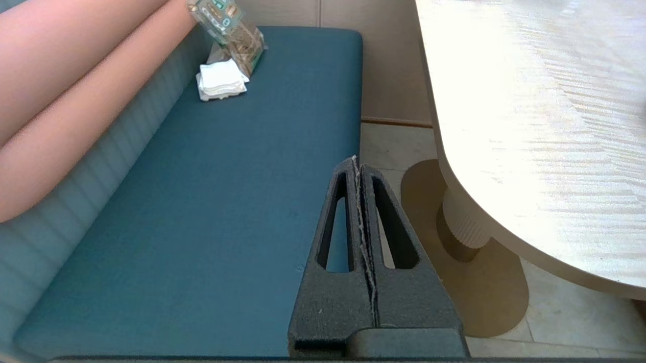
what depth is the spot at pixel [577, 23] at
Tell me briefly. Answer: 61.0 cm from the camera.
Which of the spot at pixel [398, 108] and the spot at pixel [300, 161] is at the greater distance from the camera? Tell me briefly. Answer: Probably the spot at pixel [398, 108].
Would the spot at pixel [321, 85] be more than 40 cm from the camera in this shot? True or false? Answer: true
